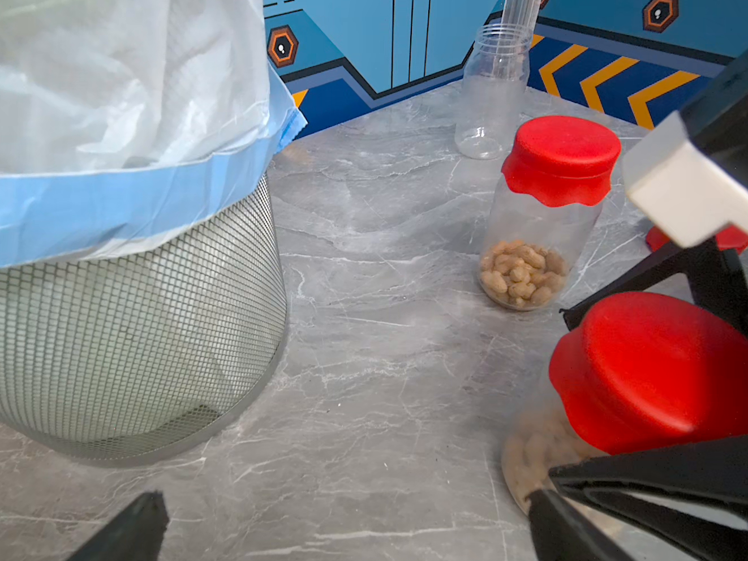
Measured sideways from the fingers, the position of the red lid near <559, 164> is 0.13 m to the right.
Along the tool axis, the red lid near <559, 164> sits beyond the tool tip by 0.19 m.
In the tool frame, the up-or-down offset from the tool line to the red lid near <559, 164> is 0.05 m up.
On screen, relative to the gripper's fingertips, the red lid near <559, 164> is higher.
